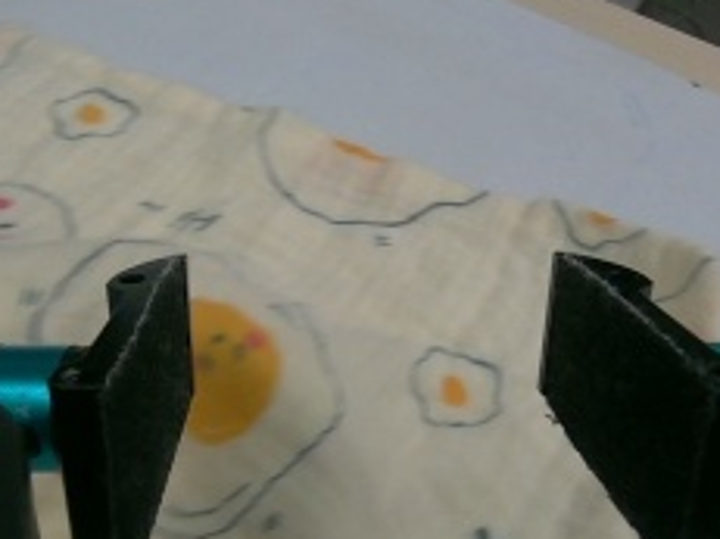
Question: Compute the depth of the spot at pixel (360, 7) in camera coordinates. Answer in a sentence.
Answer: Looking through the camera, the spot at pixel (360, 7) is about 30.5 cm away.

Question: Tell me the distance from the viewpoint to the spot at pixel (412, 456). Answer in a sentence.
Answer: The depth of the spot at pixel (412, 456) is 17.7 cm.

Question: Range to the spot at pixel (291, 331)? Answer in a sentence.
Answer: The spot at pixel (291, 331) sits 19.5 cm from the camera.

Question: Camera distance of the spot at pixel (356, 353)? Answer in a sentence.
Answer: The spot at pixel (356, 353) has a depth from the camera of 19.4 cm.

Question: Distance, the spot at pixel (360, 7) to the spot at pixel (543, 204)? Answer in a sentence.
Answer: The straight-line distance between the spot at pixel (360, 7) and the spot at pixel (543, 204) is 13.0 cm.

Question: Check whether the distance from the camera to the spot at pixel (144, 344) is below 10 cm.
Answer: yes

